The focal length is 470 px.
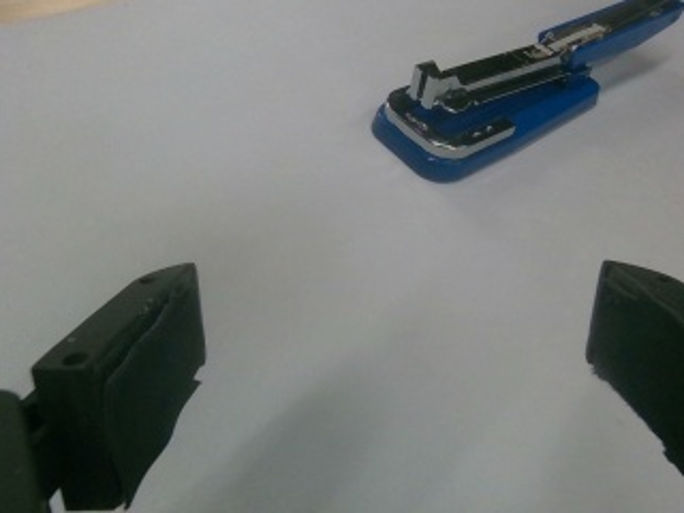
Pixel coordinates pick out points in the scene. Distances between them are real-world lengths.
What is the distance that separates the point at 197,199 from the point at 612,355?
0.542 ft

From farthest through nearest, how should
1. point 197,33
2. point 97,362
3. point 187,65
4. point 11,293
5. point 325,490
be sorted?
1. point 197,33
2. point 187,65
3. point 11,293
4. point 325,490
5. point 97,362

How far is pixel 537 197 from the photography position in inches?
8.41

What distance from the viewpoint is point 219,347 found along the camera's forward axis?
157 millimetres

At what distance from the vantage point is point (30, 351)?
15.2cm

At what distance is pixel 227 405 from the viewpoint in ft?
0.476

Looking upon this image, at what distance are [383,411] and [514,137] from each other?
15.1cm

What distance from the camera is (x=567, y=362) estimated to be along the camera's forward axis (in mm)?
161

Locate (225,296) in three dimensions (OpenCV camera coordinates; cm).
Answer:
(-4.2, 1.4, 17.0)

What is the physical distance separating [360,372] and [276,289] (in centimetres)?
4.4

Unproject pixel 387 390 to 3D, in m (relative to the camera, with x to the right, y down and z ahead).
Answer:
(0.015, 0.044, 0.152)

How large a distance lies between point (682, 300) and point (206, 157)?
192 mm

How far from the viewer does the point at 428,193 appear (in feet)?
0.692

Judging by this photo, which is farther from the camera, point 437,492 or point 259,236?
point 259,236

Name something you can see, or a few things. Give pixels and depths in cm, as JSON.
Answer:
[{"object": "stapler", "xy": [494, 105], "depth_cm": 23.1}]

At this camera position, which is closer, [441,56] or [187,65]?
[187,65]

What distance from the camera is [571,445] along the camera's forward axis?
14.4 cm

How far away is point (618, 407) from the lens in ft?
0.499
